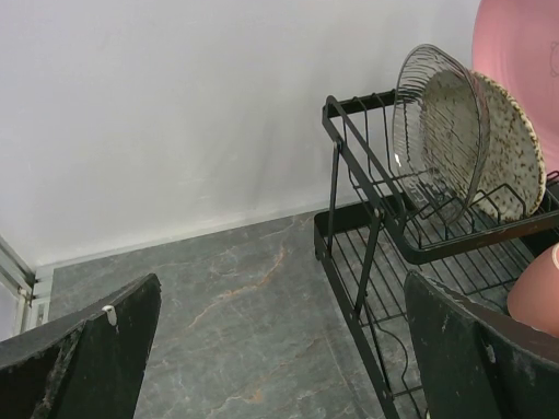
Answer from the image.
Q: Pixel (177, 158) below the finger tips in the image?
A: No.
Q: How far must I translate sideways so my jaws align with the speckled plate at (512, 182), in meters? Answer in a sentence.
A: That's 0.183 metres to the right.
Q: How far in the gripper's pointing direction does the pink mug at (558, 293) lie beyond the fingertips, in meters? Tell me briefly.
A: Around 0.152 metres to go.
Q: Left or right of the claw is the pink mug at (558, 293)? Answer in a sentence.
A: Pretty sure it's right.
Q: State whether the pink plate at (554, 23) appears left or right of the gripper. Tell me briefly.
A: Hmm, right.
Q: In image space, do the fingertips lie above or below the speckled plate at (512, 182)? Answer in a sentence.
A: In the picture, the fingertips are below the speckled plate at (512, 182).
